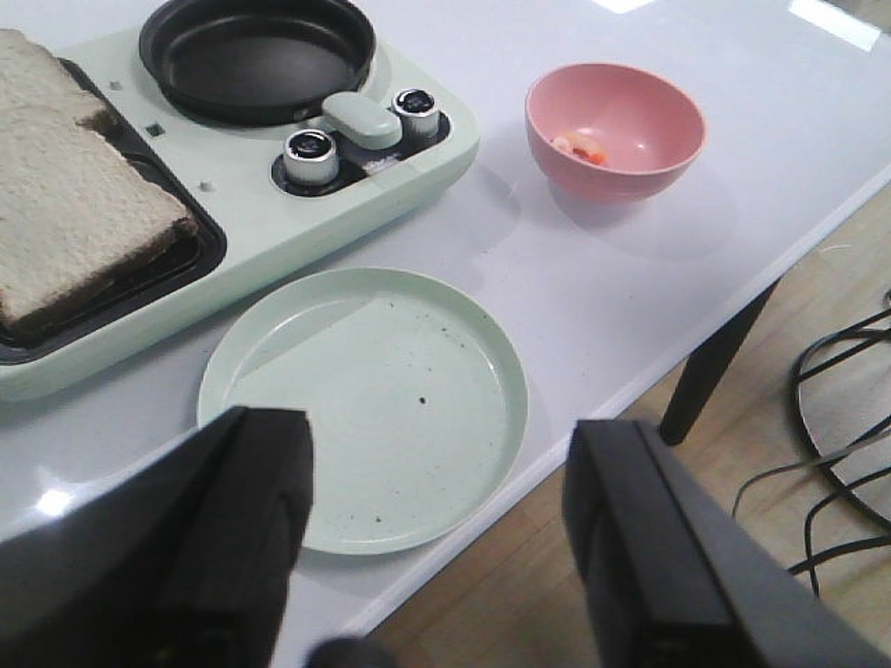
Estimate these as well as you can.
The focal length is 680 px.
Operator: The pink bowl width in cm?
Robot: 13.2 cm
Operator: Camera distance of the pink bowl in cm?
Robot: 54.8 cm
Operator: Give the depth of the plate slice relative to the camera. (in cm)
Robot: 41.6 cm
